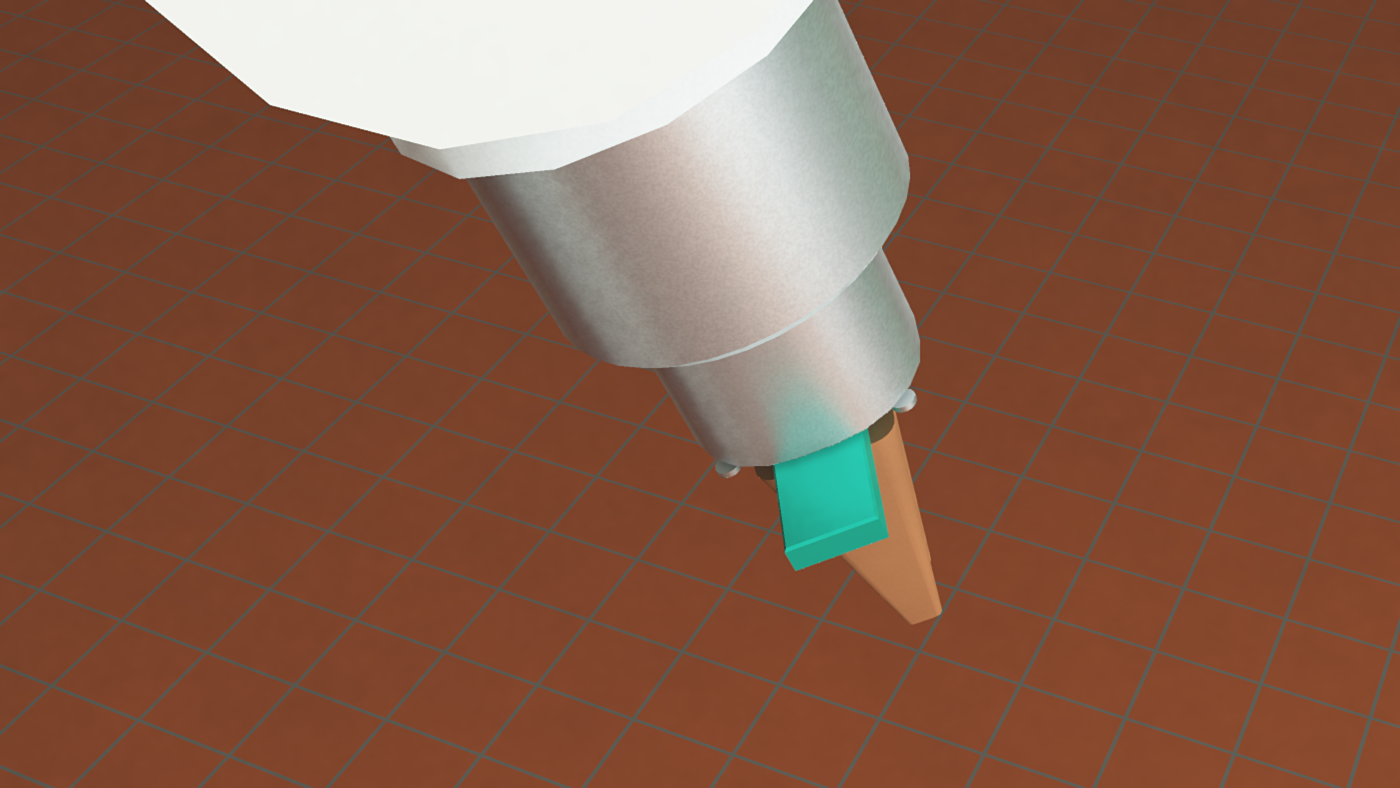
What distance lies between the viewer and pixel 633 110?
0.306m

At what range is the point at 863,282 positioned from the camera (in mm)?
362

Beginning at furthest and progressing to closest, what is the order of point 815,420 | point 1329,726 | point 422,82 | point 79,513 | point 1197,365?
point 1197,365
point 79,513
point 1329,726
point 815,420
point 422,82

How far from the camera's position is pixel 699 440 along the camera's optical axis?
38.6cm

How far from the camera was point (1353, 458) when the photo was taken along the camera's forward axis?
106.3cm

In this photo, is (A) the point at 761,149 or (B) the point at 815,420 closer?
(A) the point at 761,149

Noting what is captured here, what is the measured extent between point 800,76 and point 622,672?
631 mm

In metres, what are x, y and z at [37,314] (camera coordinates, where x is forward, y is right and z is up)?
(1.166, -0.378, 0.045)

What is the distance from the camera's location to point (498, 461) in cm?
105.7

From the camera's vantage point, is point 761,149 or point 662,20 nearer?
point 662,20

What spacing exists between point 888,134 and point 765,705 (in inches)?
23.24

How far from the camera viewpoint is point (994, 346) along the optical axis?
114.6 centimetres

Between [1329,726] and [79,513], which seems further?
[79,513]

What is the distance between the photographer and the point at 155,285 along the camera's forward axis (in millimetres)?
1192

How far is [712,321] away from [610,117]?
0.197 feet

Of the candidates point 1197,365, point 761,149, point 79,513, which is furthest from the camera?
point 1197,365

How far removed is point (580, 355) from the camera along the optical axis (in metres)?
1.136

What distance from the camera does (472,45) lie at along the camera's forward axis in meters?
0.275

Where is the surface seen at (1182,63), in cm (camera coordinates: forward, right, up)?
(143.5, 33.9, 23.2)

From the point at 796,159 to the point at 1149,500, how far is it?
74.2 centimetres

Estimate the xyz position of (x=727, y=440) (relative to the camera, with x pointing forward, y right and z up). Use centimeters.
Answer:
(37.6, 0.5, -0.9)

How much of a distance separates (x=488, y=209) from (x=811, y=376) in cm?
6.5

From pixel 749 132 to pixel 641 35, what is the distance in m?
0.043
